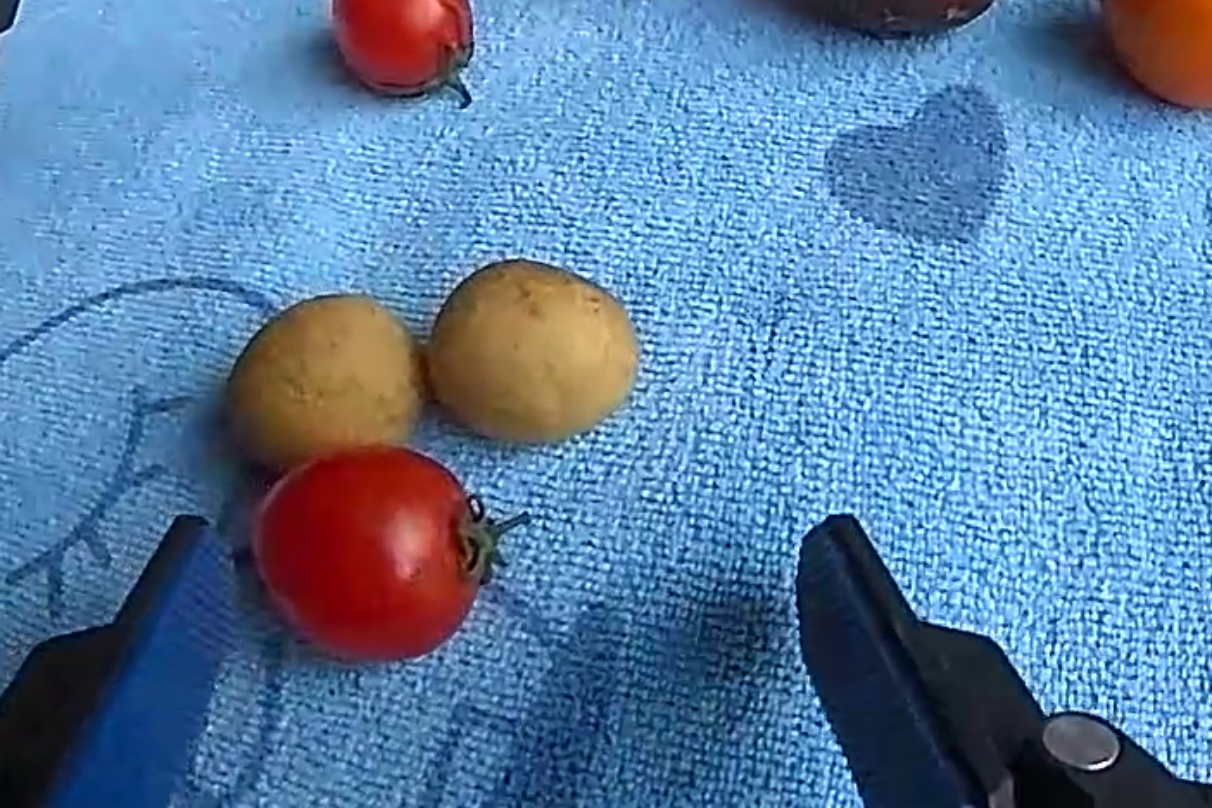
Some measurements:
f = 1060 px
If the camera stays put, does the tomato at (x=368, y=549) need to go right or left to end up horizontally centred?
right

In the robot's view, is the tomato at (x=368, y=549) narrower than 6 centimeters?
Yes.

